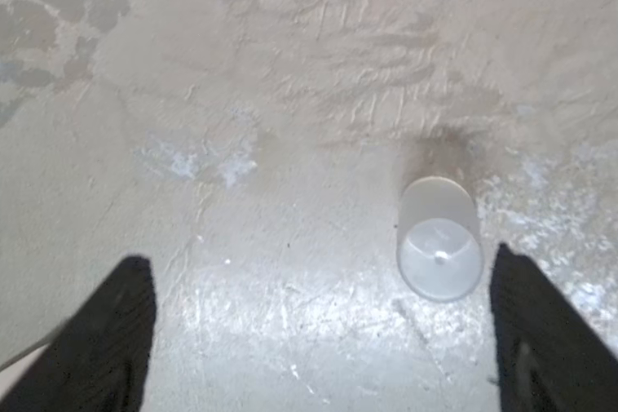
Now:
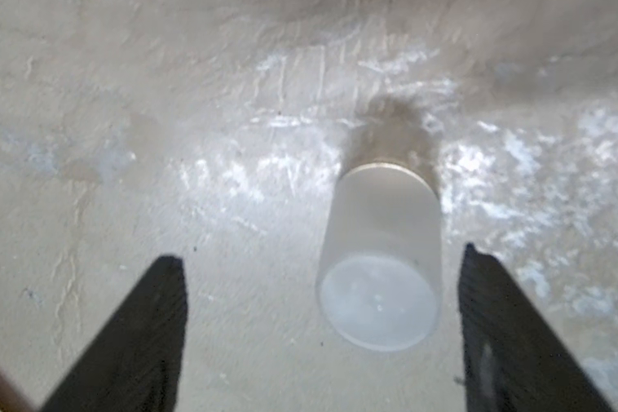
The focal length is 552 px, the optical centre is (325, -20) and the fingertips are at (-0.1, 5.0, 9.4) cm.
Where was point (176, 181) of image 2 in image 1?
[283, 186]
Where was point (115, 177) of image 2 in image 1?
[236, 181]
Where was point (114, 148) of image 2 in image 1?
[241, 157]
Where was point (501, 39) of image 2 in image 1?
[522, 89]
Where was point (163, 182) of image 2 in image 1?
[273, 186]
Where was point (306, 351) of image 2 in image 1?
[366, 341]
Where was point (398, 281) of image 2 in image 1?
[448, 273]
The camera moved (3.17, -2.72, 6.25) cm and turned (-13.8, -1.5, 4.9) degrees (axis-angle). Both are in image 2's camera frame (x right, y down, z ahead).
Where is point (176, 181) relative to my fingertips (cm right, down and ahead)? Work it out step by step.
Match in image 1: (283, 186)
Lens distortion: small
With the camera's turn undone = (283, 186) rotated by (13.8, 1.5, -4.9) degrees = (311, 46)
Shift in x = 311 - 176 = 135 px
Pixels from centre = 311 - 325 = -14 px
Depth = (focal length × move right - pixels from centre × move ahead) / shift = (552 × 3.17 - (-14) × 6.25) / 135 = (1749.84 - (-87.5)) / 135 = 1837.34 / 135 = 13.6 cm
Right of the camera ≈ -3.7 cm
Down from the camera ≈ 4.6 cm
From the fingertips = (right, down, depth) - fingertips = (-3.7, 4.6, 13.6) - (-0.1, 5.0, 9.4) = (-3.6, -0.4, 4.2) cm
Between the fingers? no
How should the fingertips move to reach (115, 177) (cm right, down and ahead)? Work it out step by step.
Match in image 1: (236, 181)
Lens distortion: small
With the camera's turn undone = (236, 181) rotated by (13.8, 1.5, -4.9) degrees = (266, 45)
Shift in x = 266 - 115 = 151 px
Pixels from centre = 266 - 325 = -59 px
Depth = (focal length × move right - pixels from centre × move ahead) / shift = (552 × 3.17 - (-59) × 6.25) / 151 = (1749.84 - (-368.75)) / 151 = 2118.59 / 151 = 14.0 cm
Right of the camera ≈ -5.3 cm
Down from the camera ≈ 4.7 cm
From the fingertips = (right, down, depth) - fingertips = (-5.3, 4.7, 14.0) - (-0.1, 5.0, 9.4) = (-5.2, -0.3, 4.6) cm
Between the fingers? no
